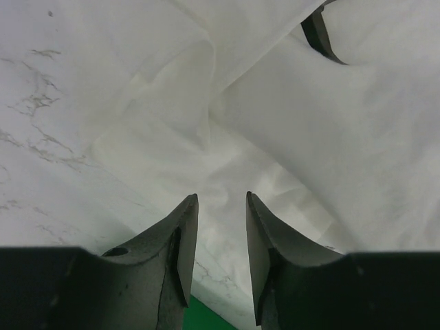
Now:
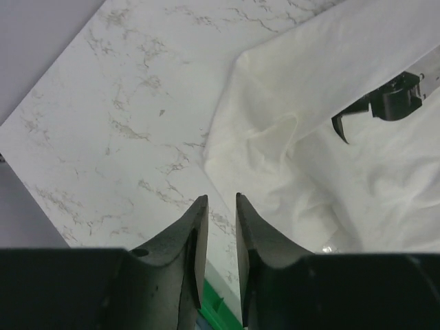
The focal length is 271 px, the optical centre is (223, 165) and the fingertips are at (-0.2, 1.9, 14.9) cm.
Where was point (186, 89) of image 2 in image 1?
out of view
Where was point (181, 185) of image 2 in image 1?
[61, 133]
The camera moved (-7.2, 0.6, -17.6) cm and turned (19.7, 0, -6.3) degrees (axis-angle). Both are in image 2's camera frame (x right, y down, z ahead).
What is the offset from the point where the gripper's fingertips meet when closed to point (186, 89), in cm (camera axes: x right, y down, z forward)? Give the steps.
In image 1: out of view, so can't triangulate
Depth by eye ~ 36.8 cm
Right of the camera = (x - centre x) * depth / focal length = (186 - 223) * 36.8 / 271 = -5.0 cm
Down from the camera = (y - centre y) * depth / focal length = (89 - 165) * 36.8 / 271 = -10.3 cm
Offset = (right, down, depth) - fingertips = (-5.0, -10.3, 36.8) - (-0.2, 1.9, 14.9) = (-4.8, -12.2, 21.9) cm
Between the fingers? no
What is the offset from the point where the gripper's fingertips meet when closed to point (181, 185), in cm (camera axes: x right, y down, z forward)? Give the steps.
In image 1: (61, 133)
Lens distortion: small
With the camera's turn undone = (61, 133) rotated by (-19.7, 0, 6.3) degrees = (59, 209)
Parallax in x = 59 - 181 = -122 px
Pixels from centre = 59 - 223 = -164 px
Depth = (focal length * move right - pixels from centre * move ahead) / parallax = (271 * (-7.2) - (-164) * (-17.6)) / (-122) = (-1951.2 - 2886.4) / (-122) = -4837.6 / (-122) = 39.7 cm
Right of the camera ~ -6.3 cm
Down from the camera ~ 2.8 cm
Offset = (right, down, depth) - fingertips = (-6.3, 2.8, 39.7) - (-0.2, 1.9, 14.9) = (-6.1, 0.9, 24.8) cm
Between the fingers? no
